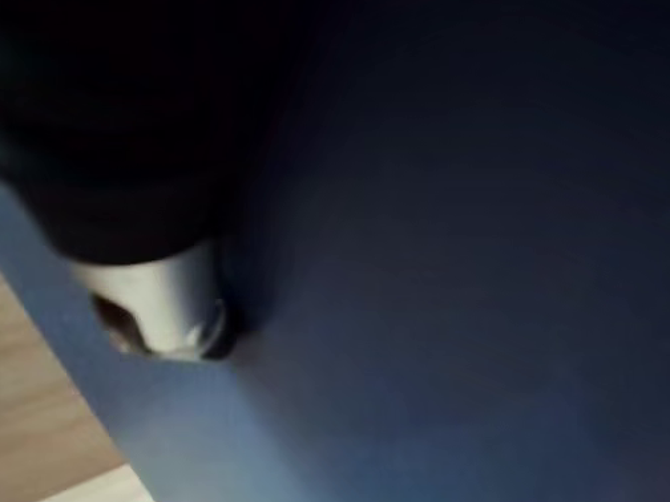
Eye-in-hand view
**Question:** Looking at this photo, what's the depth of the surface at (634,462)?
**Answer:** about 0.062 m

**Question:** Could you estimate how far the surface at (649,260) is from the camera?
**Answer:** about 0.049 m

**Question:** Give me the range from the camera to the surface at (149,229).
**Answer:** about 0.070 m

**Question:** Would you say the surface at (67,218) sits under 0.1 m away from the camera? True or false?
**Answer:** true

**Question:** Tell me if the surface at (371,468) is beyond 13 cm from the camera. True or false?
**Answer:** false

